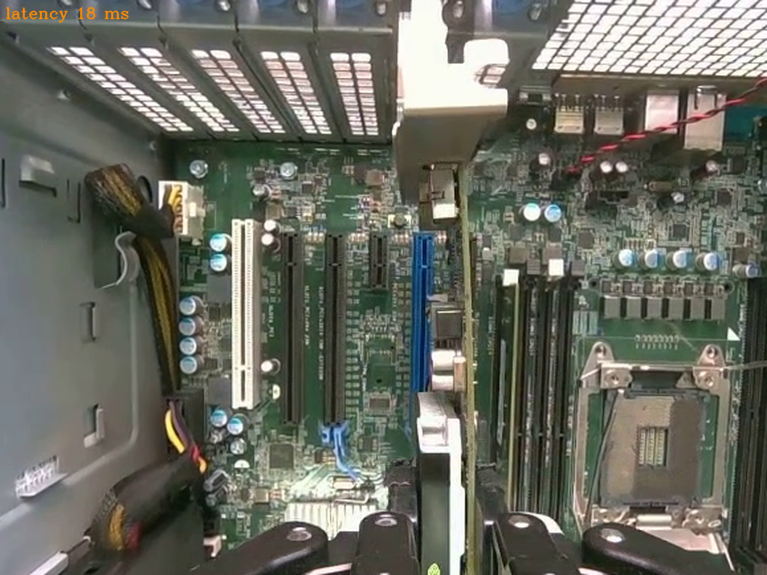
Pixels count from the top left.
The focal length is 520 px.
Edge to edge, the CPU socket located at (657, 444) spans three inches.
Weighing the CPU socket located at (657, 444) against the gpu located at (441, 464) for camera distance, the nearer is the gpu.
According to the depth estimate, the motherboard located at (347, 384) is ten inches from the camera.
